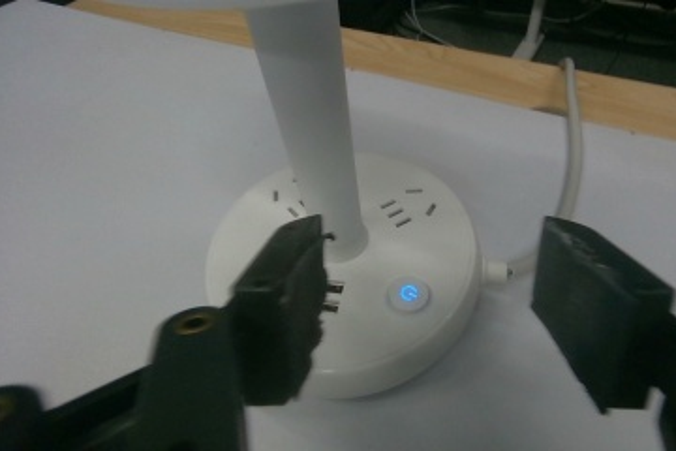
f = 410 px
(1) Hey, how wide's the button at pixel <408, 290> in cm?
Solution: 1.6 centimetres
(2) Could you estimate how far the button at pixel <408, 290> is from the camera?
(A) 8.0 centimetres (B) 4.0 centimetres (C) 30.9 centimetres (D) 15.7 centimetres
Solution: D
